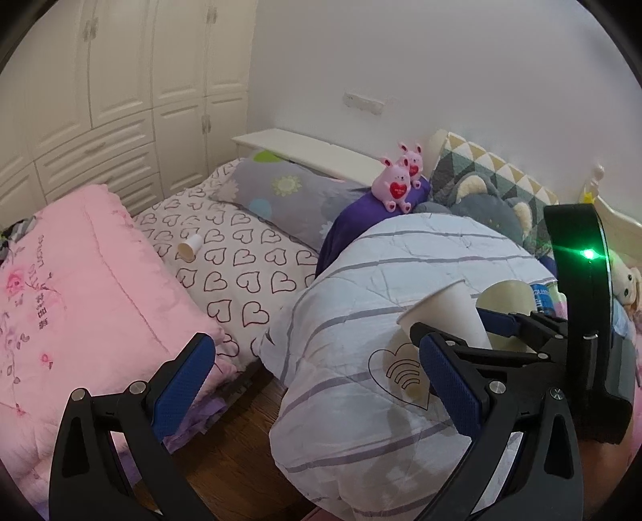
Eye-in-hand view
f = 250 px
Input: Tell me the distance from the viewpoint to the point at 385,202.
[A] 68.9 centimeters [B] 320.7 centimeters [C] 148.6 centimeters
Output: A
Input: depth of the point at 431,202
[A] 186.1 centimeters [B] 39.1 centimeters [C] 85.3 centimeters [D] 17.9 centimeters
Output: C
Input: Who is nearer to the camera, the point at 199,161 or the point at 236,169?
[A] the point at 236,169 [B] the point at 199,161
Output: A
Input: Camera distance of the point at 190,81?
[A] 153.8 centimeters [B] 109.0 centimeters
Output: B
Input: Is the gap between the camera and the point at 436,265 smaller than 18 centimeters?
[A] Yes [B] No
Output: B
